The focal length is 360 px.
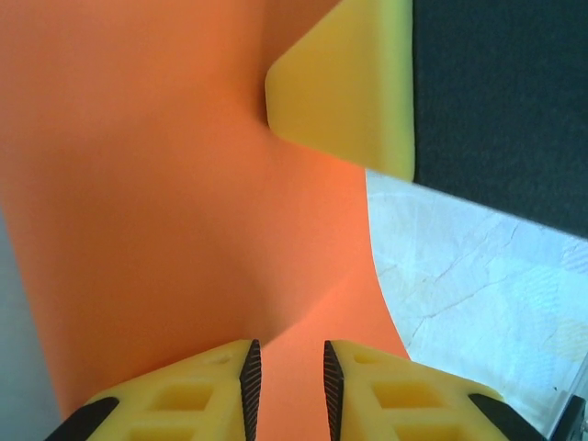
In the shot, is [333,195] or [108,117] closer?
[108,117]

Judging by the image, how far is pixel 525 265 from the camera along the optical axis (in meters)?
0.225

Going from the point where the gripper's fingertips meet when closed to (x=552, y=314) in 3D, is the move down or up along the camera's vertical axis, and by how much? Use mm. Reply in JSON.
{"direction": "down", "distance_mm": 39}

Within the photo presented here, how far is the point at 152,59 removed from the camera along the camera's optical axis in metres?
0.069

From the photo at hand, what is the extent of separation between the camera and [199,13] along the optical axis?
73 millimetres

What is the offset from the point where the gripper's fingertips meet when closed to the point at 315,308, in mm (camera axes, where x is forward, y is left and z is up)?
(14, -7, 9)

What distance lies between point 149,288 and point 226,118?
40 millimetres

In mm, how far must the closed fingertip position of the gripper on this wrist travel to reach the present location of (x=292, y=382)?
17

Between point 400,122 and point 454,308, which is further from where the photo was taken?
point 454,308

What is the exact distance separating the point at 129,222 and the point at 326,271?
0.059m

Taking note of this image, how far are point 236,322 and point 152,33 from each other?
0.066 m

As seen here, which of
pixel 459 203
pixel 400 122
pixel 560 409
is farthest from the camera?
pixel 560 409

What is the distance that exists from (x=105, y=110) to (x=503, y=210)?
0.231 feet

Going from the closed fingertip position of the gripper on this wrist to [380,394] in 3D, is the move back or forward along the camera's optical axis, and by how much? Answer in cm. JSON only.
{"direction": "back", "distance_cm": 2.4}

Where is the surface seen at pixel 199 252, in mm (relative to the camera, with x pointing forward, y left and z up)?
(81, 20, -7)

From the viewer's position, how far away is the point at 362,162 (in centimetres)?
6.4

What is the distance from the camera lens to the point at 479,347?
19.6 centimetres

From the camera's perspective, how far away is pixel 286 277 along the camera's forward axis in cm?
9.8

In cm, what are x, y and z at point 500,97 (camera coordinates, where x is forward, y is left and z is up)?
(5.2, -3.1, 1.8)

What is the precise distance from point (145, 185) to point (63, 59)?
0.082 feet

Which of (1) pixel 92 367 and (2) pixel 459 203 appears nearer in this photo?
(1) pixel 92 367

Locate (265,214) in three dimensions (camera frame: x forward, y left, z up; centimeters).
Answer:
(9.1, 0.6, 0.2)

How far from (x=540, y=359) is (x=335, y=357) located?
28.8 cm

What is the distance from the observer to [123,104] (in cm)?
6.7

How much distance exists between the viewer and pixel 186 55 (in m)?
0.073

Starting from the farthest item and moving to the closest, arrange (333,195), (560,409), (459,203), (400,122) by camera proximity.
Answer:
(560,409)
(459,203)
(333,195)
(400,122)

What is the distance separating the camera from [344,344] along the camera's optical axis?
0.083 metres
